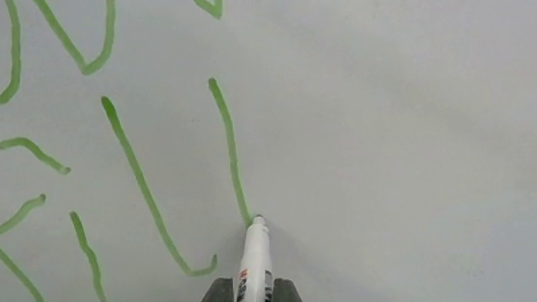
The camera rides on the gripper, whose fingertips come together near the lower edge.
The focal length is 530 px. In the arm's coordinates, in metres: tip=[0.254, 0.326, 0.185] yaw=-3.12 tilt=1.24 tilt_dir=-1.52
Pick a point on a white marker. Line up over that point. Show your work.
White marker: pixel (256, 278)
Going straight down, the gripper lands at: (258, 294)
Offset right in the picture ≈ 0.001 m
Offset up in the picture ≈ 0.002 m
Picture right, in the arm's axes = (cos(yaw), sin(yaw)) = (cos(-3.12), sin(-3.12)) = (-1.000, -0.022)
Picture up, in the arm's axes = (-sin(yaw), cos(yaw)) = (0.022, -1.000)
Move = offset right · picture right + offset up · picture up = 0.001 · (-1.000, -0.022) + 0.002 · (0.022, -1.000) = (-0.001, -0.002) m
Goal = tip + move = (0.254, 0.326) + (-0.001, -0.002) = (0.253, 0.324) m
Distance to move = √((-0.001)² + (-0.002)²) = 0.002 m
Lined up to begin with (within 0.02 m)? 0.002 < 0.02, so yes
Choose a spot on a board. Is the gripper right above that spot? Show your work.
Board: pixel (451, 92)
Going straight down, the gripper lands at: (258, 294)
Offset right in the picture ≈ 0.066 m
Offset up in the picture ≈ 0.071 m
Picture right, in the arm's axes = (cos(yaw), sin(yaw)) = (cos(-3.12), sin(-3.12)) = (-1.000, -0.022)
Picture up, in the arm's axes = (-sin(yaw), cos(yaw)) = (0.022, -1.000)
Move = offset right · picture right + offset up · picture up = 0.066 · (-1.000, -0.022) + 0.071 · (0.022, -1.000) = (-0.064, -0.072) m
Goal = tip + move = (0.254, 0.326) + (-0.064, -0.072) = (0.190, 0.254) m
Distance to move = √((-0.064)² + (-0.072)²) = 0.096 m
Lined up (within 0.02 m)? 0.096 ≥ 0.02, so no
